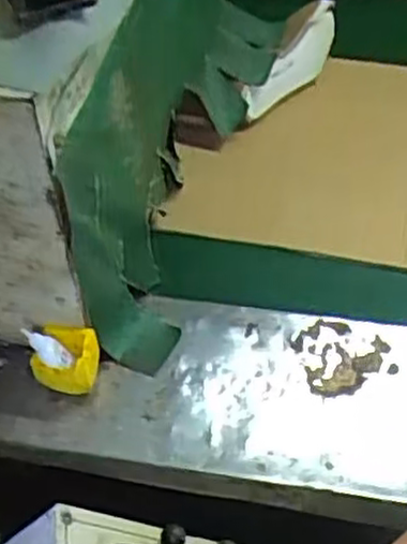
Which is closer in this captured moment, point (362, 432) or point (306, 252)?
point (362, 432)

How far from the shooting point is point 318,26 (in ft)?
4.072

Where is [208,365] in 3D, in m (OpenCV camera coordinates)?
(0.006, 0.108, 0.901)

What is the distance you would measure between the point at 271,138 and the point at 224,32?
6.34 inches

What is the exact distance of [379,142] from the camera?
1.190 metres

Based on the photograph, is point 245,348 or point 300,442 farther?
point 245,348

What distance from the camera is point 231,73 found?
1208mm

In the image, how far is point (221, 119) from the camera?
1.216 m

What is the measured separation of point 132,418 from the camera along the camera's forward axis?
84.3cm

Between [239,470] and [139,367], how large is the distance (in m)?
0.177

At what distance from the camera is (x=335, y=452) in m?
0.819

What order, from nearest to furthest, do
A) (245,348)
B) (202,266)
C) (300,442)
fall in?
(300,442) < (245,348) < (202,266)

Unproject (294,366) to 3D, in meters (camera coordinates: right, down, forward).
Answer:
(0.105, 0.110, 0.902)

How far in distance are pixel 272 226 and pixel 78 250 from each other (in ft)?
1.295

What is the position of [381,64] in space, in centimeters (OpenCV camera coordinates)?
(27.8, -31.5, 130.0)

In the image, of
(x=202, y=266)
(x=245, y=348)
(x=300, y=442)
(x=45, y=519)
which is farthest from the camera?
(x=202, y=266)

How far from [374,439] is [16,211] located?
438 mm

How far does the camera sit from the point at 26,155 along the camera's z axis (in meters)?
0.709

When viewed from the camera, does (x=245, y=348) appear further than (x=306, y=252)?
No

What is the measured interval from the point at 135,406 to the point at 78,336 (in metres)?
0.100

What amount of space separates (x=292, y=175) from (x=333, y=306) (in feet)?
0.707

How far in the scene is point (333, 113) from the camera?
1.245m

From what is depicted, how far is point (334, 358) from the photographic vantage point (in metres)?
0.899
